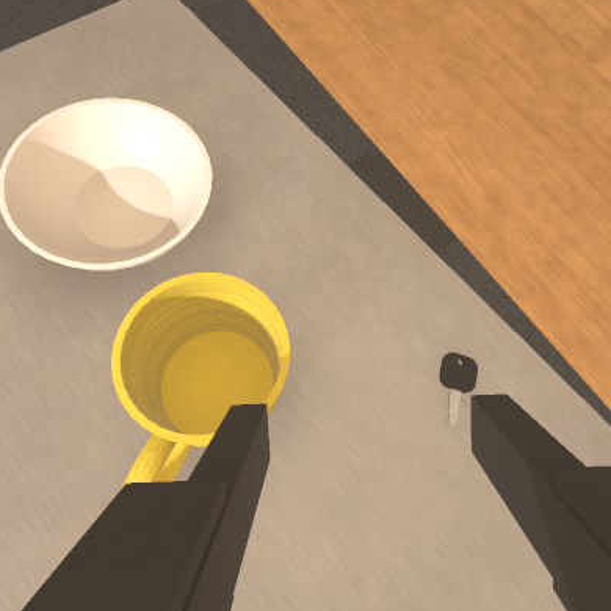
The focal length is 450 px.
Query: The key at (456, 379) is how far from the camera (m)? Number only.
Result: 0.265
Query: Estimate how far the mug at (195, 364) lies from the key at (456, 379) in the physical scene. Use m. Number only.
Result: 0.151
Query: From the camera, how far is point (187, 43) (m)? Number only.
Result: 0.327
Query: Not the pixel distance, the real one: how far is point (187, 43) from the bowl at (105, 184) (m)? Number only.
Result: 0.134
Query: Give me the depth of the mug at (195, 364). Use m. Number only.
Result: 0.251
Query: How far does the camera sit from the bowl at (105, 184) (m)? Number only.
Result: 0.279
